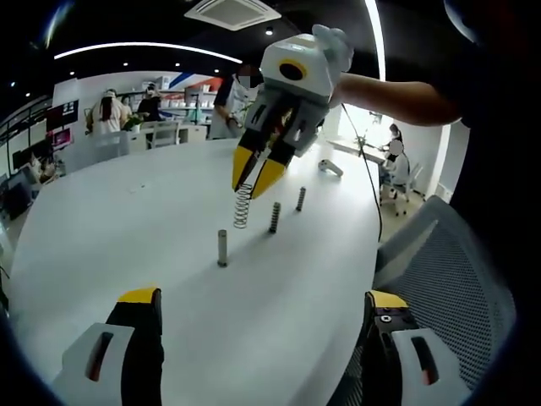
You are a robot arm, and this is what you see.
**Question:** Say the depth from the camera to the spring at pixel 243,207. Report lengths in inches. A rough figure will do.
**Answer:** Approx. 8 inches.

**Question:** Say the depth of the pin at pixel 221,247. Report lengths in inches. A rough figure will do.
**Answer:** Approx. 9 inches.

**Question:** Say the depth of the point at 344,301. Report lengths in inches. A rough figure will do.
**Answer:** Approx. 8 inches.

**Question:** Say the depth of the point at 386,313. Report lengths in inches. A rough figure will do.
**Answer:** Approx. 3 inches.

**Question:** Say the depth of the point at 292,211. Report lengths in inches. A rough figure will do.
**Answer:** Approx. 16 inches.

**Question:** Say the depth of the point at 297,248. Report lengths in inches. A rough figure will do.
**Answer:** Approx. 12 inches.

